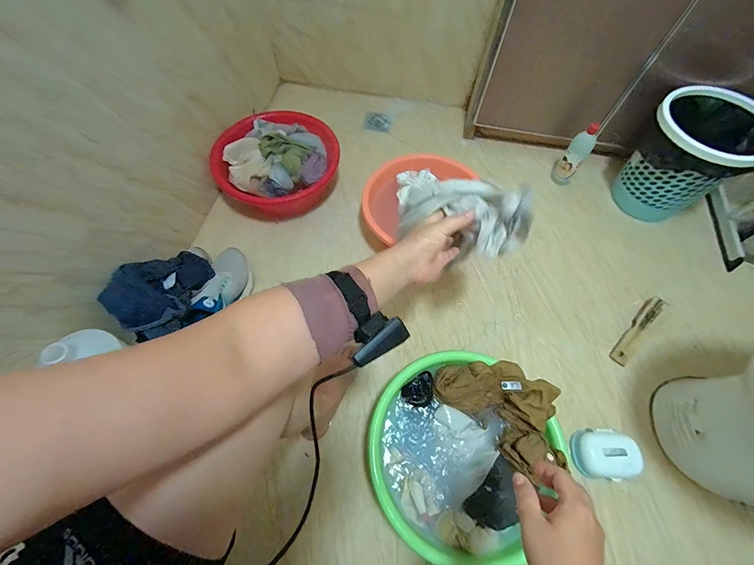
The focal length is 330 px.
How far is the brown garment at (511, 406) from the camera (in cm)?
64.5
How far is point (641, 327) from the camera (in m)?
0.812
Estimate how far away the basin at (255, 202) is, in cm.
101.8
